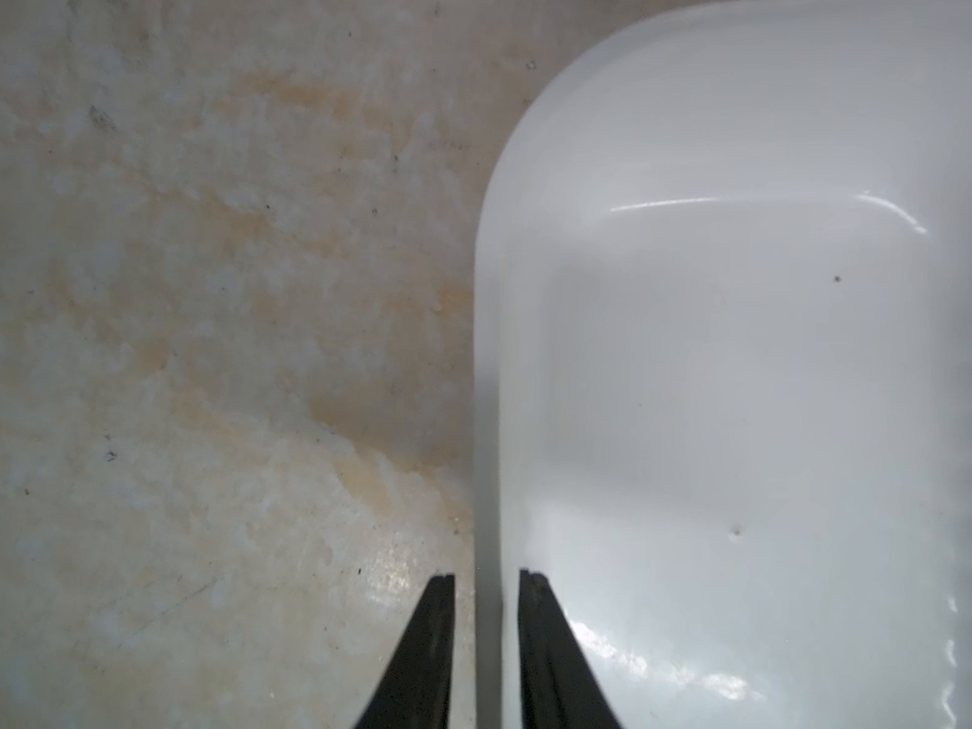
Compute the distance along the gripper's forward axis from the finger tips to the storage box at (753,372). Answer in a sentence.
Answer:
Along the tool axis, the storage box at (753,372) sits beyond the tool tip by 5.5 centimetres.
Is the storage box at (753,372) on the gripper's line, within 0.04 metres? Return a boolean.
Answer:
False
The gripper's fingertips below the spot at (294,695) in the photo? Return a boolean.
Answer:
False.
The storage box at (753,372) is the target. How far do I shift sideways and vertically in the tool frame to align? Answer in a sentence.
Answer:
Aligning the claw with the storage box at (753,372) in the gripper's frame takes 8.2 centimetres to the right and 2.4 centimetres up.
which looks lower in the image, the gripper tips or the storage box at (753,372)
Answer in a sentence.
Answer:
The gripper tips are lower in the image.
